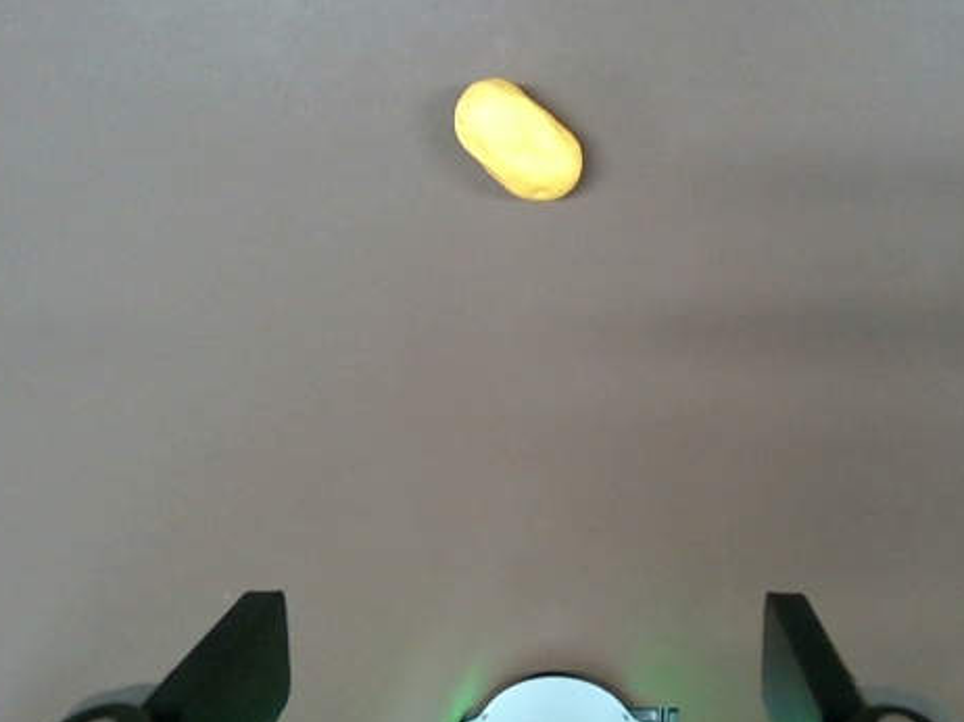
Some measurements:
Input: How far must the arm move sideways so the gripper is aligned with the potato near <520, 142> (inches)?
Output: The side-to-side move that centers the gripper on the potato near <520, 142> is 1.0 inches to the left.
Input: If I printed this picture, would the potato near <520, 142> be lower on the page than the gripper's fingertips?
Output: No.
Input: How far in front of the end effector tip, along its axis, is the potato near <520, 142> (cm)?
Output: The fingertips would come level with the potato near <520, 142> after a forward move of 35.1 centimetres.
